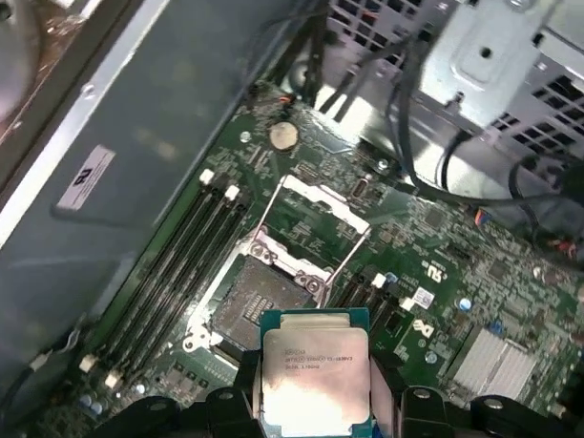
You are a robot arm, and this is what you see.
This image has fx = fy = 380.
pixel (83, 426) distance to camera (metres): 0.261
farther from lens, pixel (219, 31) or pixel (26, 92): pixel (26, 92)
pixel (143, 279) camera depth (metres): 0.265
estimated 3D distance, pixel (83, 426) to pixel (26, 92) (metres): 0.250
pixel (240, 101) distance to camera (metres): 0.276
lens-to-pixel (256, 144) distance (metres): 0.275
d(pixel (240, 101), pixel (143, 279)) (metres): 0.145
